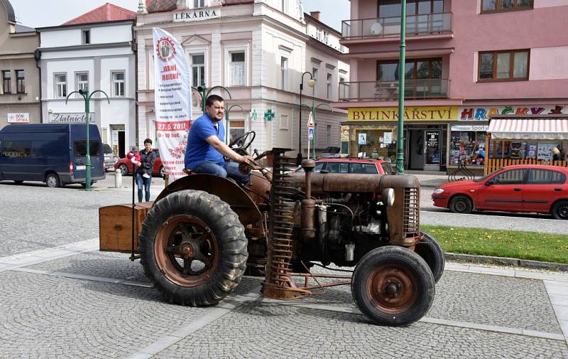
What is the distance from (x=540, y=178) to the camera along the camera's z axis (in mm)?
14008

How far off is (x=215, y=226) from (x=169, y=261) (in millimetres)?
819

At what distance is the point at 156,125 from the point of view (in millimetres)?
8492

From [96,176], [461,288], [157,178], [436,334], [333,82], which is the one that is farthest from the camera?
[333,82]

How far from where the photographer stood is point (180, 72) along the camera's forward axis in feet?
27.4

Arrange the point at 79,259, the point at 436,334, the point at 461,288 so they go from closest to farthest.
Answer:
the point at 436,334 < the point at 461,288 < the point at 79,259

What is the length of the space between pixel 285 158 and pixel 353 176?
0.79m

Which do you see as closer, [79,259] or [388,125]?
[79,259]

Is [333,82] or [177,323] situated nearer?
[177,323]

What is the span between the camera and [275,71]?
36.1 metres

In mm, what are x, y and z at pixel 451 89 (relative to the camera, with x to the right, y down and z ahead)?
(9299, -5015, 28984)

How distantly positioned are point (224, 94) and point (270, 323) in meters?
32.1

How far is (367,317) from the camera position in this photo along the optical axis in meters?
5.06

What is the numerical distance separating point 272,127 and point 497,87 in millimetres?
14582

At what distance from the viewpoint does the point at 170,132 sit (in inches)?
329

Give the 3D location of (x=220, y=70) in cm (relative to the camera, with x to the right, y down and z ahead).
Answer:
(-435, -748, 3566)

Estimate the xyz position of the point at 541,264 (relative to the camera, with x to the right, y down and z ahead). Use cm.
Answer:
(375, 123, 760)

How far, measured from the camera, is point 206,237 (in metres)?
5.61

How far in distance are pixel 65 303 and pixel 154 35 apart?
495 centimetres

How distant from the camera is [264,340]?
4551 mm

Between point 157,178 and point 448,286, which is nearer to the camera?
point 448,286

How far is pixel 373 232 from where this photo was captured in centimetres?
541

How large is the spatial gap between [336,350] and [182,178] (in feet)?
8.69
